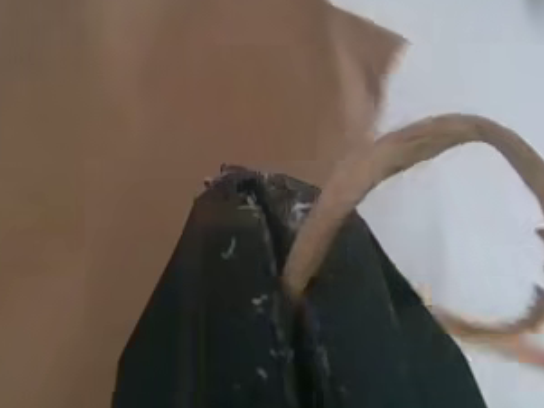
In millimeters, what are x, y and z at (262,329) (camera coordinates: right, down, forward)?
(-1, 11, 64)

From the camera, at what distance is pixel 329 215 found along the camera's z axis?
7.7cm

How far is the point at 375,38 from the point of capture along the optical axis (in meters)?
0.20

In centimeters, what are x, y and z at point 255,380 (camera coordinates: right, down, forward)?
(-0.2, 1.5, 6.1)

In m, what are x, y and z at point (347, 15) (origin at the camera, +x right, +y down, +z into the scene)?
(0.022, -0.055, 0.206)

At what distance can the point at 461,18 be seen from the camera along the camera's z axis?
8.45 inches

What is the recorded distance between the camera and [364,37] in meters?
0.20

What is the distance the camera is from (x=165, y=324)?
0.07 m

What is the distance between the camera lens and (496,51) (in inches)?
8.24

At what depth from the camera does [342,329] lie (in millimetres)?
65

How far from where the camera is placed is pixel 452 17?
21.5 centimetres

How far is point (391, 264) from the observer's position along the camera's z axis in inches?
2.87
